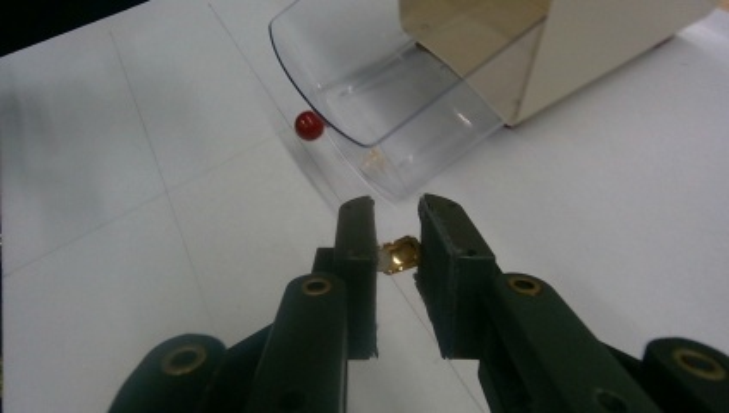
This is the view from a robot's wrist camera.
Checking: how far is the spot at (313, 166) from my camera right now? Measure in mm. 238 millimetres
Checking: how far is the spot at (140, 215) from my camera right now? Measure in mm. 237 millimetres
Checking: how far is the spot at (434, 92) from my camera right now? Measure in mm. 255 millimetres
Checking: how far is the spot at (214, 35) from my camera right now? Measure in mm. 327 millimetres
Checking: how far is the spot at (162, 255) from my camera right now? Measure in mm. 219 millimetres
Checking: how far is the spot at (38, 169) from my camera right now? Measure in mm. 271 millimetres
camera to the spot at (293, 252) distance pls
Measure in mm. 208 millimetres
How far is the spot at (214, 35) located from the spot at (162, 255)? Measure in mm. 210 millimetres
